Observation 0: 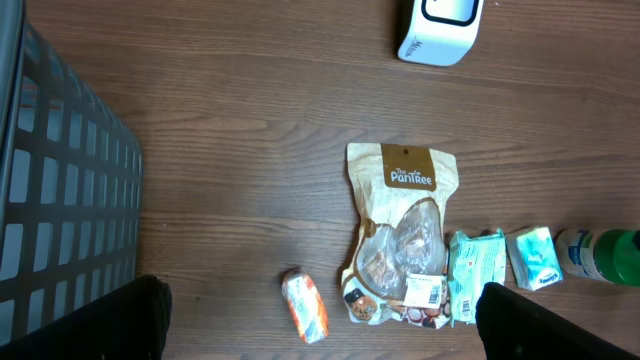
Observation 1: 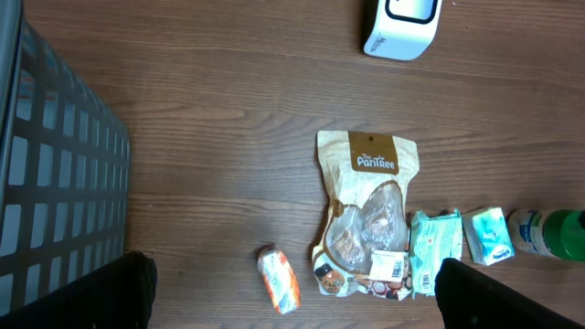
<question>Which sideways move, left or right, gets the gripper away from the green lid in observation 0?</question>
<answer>Left.</answer>
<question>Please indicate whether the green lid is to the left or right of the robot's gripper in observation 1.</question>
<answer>Right.</answer>
